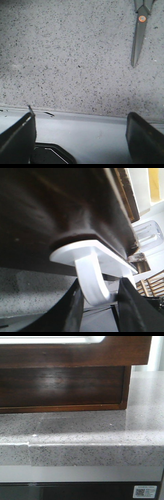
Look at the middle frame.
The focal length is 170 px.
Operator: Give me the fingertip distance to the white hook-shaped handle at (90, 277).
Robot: 0.030 m.
